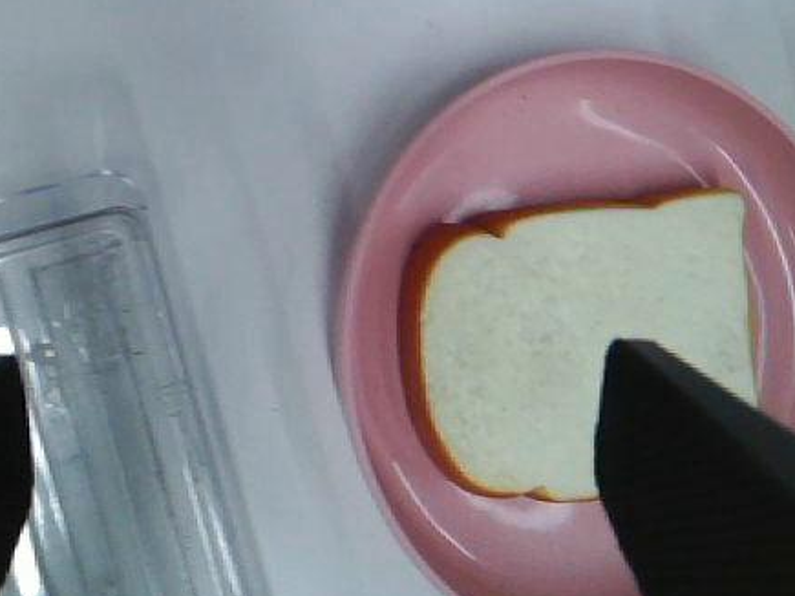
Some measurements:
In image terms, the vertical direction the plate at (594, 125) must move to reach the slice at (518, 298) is down.
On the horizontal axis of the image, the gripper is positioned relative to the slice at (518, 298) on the left.
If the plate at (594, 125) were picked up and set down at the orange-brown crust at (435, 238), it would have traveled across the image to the left.
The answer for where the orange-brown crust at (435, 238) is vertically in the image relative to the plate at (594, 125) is down.
